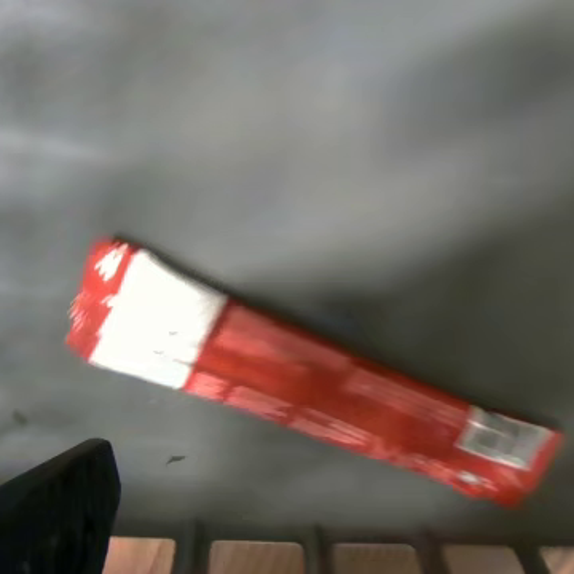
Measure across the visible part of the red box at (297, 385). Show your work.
Physical span ≈ 15.7 cm
Edge pixels: (82, 290), (531, 489)
Span in the image = √((531 − 82)² + (489 − 290)²) = 491 px
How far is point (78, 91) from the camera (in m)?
0.123
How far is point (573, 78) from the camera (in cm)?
13.8
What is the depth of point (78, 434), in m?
0.152
